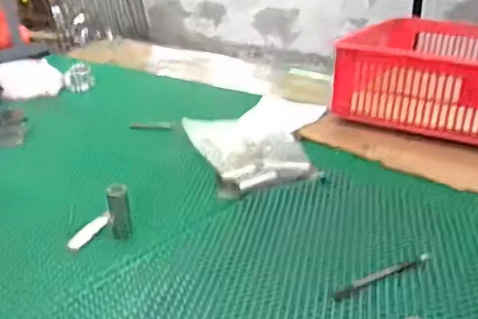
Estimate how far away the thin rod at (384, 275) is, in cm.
65.3
